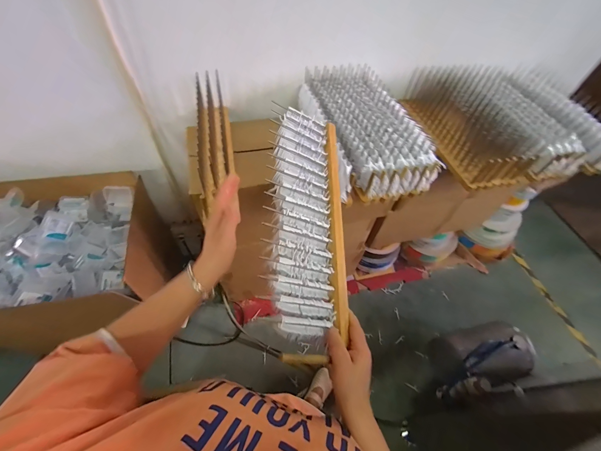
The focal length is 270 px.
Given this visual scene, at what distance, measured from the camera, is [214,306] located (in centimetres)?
134.4

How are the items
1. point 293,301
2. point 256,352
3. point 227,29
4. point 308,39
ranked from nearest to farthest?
1. point 293,301
2. point 227,29
3. point 308,39
4. point 256,352

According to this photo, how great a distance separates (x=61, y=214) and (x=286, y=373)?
1.101 meters

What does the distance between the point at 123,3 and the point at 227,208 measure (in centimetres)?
69.2

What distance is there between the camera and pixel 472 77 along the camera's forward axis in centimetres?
100.3

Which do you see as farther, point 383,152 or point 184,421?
point 383,152

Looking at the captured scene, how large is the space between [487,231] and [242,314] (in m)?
1.465

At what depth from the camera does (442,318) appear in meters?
1.403

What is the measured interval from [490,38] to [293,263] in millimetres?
1634

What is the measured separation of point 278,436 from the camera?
27.3 centimetres

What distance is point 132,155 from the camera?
3.362 feet

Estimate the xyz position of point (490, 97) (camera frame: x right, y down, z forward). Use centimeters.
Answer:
(66.8, -45.1, 95.9)

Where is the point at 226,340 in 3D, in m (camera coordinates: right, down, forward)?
(-0.364, 0.567, 1.342)

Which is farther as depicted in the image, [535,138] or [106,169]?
[106,169]

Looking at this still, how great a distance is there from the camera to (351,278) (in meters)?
1.573

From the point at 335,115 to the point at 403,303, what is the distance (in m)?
1.114

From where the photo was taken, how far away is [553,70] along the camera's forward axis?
1219 mm

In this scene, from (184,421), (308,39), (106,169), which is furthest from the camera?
(106,169)

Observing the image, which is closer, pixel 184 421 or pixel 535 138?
pixel 184 421

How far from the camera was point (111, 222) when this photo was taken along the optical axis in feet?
3.393

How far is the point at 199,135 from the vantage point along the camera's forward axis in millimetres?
653

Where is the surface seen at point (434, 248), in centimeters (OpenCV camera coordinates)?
(78.2, 13.3, 158.7)

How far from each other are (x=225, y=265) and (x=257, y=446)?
220 millimetres
